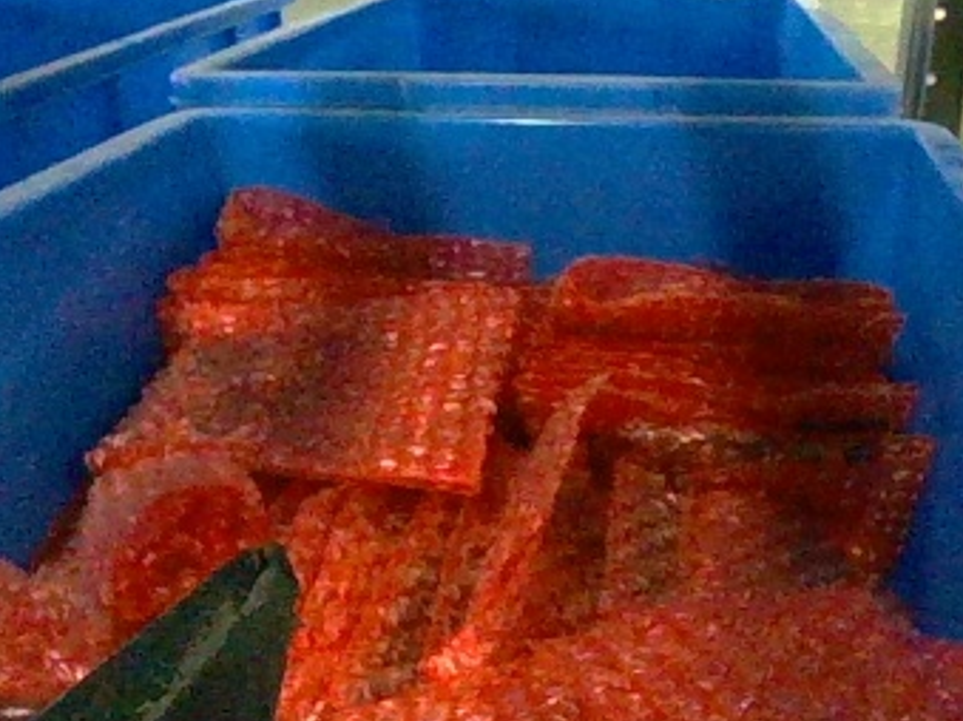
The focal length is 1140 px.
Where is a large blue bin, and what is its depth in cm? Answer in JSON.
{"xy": [438, 49], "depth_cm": 96.5}
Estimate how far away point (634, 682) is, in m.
0.26
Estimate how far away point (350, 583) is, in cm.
32.4
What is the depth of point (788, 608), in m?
0.28
